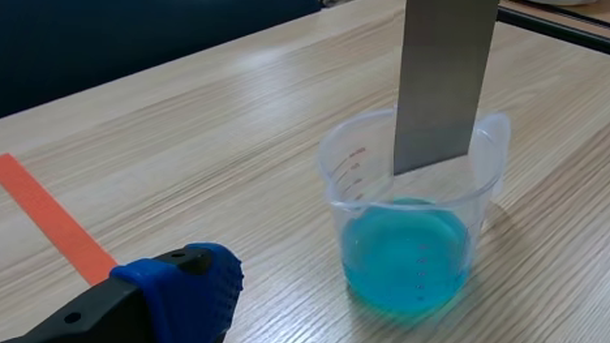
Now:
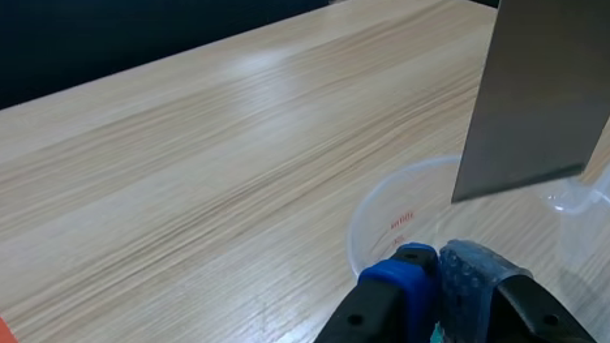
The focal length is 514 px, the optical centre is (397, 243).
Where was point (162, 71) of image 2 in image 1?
[186, 65]
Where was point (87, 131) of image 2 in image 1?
[133, 111]
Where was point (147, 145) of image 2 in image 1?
[180, 120]
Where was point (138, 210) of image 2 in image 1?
[177, 165]
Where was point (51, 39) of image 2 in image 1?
[98, 42]
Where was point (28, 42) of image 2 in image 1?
[81, 44]
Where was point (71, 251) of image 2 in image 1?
[131, 191]
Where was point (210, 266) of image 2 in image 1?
[231, 200]
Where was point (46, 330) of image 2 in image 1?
[120, 239]
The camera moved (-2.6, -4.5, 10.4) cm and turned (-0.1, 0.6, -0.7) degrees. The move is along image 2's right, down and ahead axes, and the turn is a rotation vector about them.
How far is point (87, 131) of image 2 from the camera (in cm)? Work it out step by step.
Match in image 1: (133, 111)
Lens distortion: small
With the camera's turn undone = (133, 111) rotated by (0.1, -0.6, 0.7) degrees = (128, 106)
Parallax in x = 128 - 87 = 41 px
Pixels from centre = 128 - 397 = -269 px
Depth = (focal length × move right - pixels from centre × move ahead) / parallax = (514 × (-2.6) - (-269) × 10.4) / 41 = (-1336.4 - (-2797.6)) / 41 = 1461.2 / 41 = 35.6 cm
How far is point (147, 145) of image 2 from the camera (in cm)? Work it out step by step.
Match in image 1: (180, 120)
Lens distortion: small
With the camera's turn undone = (180, 120) rotated by (0.1, -0.6, 0.7) degrees = (175, 116)
Parallax in y = 116 - 145 = -29 px
Pixels from centre = 116 - 243 = -127 px
Depth = (focal length × move down - pixels from centre × move ahead) / parallax = (514 × (-4.5) - (-127) × 10.4) / (-29) = (-2313 - (-1320.8)) / (-29) = -992.2 / (-29) = 34.2 cm
